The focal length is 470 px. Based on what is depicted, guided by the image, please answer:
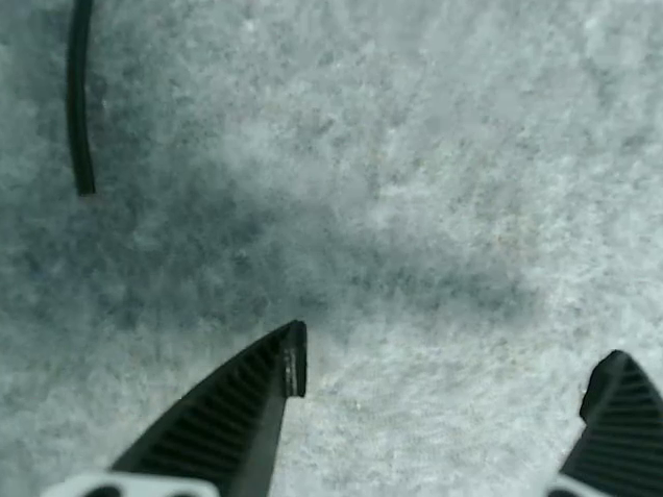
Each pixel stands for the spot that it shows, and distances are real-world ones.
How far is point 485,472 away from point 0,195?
156mm

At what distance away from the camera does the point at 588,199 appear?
124 millimetres

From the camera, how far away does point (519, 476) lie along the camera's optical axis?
139 mm

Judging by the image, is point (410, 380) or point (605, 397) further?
point (410, 380)

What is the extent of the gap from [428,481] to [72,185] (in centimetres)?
13.0

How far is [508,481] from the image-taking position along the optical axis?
0.14 m

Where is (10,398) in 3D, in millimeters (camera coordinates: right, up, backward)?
(-91, -43, -136)

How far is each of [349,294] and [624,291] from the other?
7.6 cm

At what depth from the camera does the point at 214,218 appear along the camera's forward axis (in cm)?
12.7

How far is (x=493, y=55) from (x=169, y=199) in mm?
92

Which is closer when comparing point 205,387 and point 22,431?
point 205,387

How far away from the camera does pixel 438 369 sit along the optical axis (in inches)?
5.26

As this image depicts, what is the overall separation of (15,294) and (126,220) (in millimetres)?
38

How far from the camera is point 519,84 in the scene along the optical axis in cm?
12.0

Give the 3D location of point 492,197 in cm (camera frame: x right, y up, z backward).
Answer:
(4.3, 1.4, -12.5)

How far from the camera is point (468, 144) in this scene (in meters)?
0.12

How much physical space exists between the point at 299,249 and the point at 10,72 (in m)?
0.09

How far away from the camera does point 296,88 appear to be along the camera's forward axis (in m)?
0.12

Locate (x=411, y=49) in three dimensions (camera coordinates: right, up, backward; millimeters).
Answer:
(20, 50, -119)

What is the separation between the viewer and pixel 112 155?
0.12 meters
